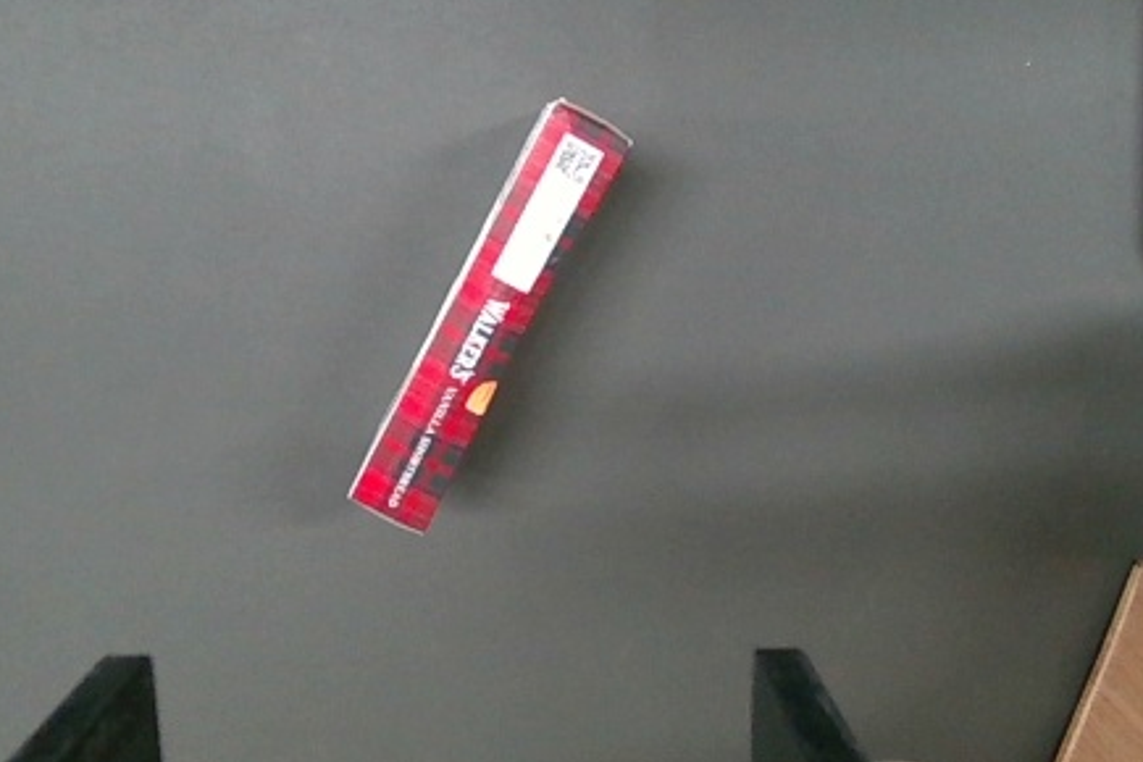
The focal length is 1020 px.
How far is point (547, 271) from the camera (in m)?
0.478
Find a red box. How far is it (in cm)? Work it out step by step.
Location: (563, 172)
Edges: (386, 515), (592, 116)
Size in the image = sqrt((592 - 386)^2 + (515 - 116)^2) = 449 px
Actual size ≈ 21.3 cm
Distance from the camera = focal length * actual size / size in the image = 1020 * 21.3 / 449 = 48.4 cm
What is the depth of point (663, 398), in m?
0.563
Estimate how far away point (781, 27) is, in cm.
53.5
